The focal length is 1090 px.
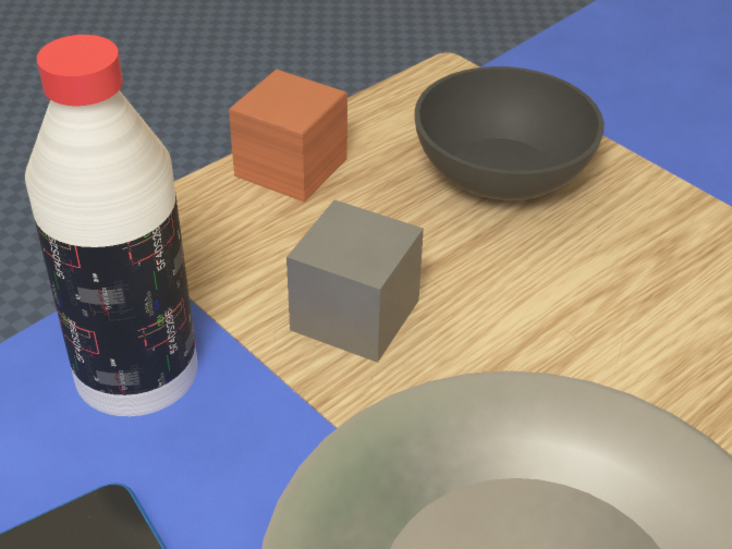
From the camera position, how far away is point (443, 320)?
558 mm

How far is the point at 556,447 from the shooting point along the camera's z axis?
19.12 inches

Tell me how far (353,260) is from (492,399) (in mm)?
92

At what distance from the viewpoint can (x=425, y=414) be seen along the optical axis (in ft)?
1.600

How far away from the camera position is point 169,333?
48.8 centimetres

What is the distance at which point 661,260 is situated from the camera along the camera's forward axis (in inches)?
23.40

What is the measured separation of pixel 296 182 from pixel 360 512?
0.225m

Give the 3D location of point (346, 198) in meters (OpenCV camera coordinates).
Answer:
(-0.011, -0.044, 0.631)

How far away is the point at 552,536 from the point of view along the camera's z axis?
45.8 cm

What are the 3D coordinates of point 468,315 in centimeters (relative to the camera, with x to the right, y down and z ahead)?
(5.3, 2.1, 56.1)

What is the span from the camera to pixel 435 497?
0.471 meters

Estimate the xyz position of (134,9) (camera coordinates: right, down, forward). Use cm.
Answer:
(-48.4, -55.5, 228.4)

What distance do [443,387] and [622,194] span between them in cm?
20.8

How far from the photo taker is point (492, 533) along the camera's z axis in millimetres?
458

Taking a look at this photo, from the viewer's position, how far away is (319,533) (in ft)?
1.457

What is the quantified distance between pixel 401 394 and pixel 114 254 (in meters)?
0.141

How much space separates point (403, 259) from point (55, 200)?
0.169m

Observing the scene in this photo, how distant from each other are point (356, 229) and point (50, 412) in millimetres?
169
